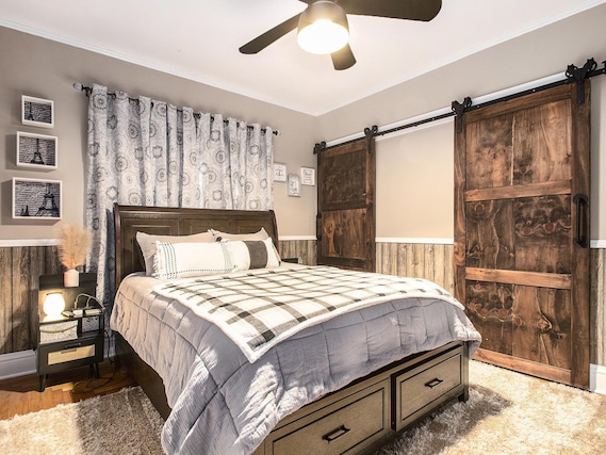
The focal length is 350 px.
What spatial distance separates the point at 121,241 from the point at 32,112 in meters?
1.18

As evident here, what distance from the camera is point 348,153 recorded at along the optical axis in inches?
166

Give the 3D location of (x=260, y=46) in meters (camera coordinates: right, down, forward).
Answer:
(-0.28, -1.19, 2.28)

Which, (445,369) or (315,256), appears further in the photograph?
(315,256)

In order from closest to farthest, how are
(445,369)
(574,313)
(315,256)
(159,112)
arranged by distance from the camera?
(445,369), (574,313), (159,112), (315,256)

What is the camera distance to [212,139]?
357 centimetres

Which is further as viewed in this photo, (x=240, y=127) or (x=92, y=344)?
(x=240, y=127)

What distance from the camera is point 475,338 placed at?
2129 mm

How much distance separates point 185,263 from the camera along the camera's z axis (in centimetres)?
262

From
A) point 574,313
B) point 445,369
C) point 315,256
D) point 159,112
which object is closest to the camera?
point 445,369

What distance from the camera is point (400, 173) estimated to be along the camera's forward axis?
3.67 meters

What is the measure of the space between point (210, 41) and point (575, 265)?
330 cm

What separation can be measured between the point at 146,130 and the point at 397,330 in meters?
2.73

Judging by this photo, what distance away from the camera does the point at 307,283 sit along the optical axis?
2.17 m

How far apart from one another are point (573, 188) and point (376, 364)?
2016 mm

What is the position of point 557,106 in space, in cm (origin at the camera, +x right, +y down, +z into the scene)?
(186, -89, 256)

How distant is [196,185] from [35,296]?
1.59m

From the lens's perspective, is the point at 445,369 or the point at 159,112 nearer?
the point at 445,369

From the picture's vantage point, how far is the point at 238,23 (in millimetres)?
2694

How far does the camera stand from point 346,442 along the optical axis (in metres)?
1.51

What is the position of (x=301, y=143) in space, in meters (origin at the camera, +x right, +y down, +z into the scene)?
(-0.01, -1.09, 4.49)

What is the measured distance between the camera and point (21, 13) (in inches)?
99.5

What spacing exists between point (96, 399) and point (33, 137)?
1.99m
